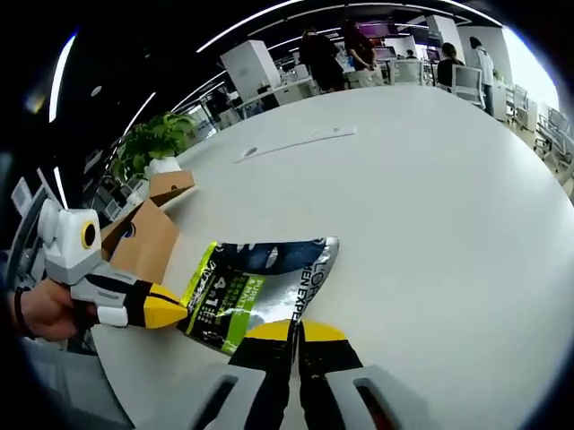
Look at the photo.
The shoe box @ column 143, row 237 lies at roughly 8.7 in from the camera.
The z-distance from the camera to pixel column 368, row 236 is 6.4 in.
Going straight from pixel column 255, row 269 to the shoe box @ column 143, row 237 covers 7.9 in.
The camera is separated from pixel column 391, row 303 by 4.6 in.
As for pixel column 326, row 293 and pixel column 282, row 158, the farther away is pixel column 282, row 158.
